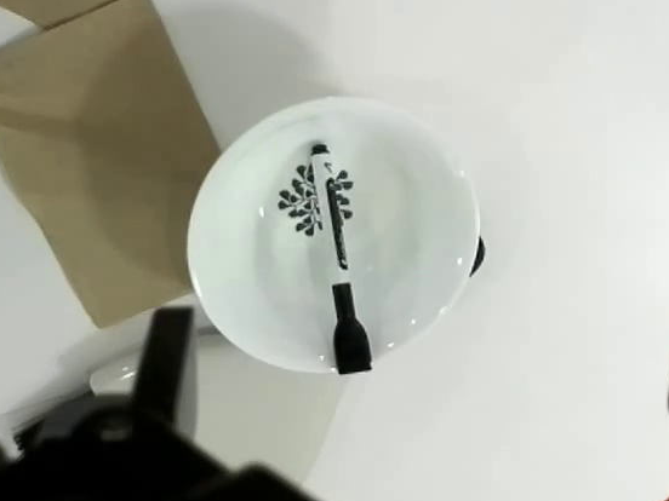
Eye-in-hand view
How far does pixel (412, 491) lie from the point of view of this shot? 0.603 metres
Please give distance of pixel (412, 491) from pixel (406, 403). 0.073 metres
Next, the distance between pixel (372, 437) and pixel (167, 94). 0.262 metres
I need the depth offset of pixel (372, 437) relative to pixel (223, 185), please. 0.169 metres
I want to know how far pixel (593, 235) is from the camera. 0.546 metres
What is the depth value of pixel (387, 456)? 0.585 metres
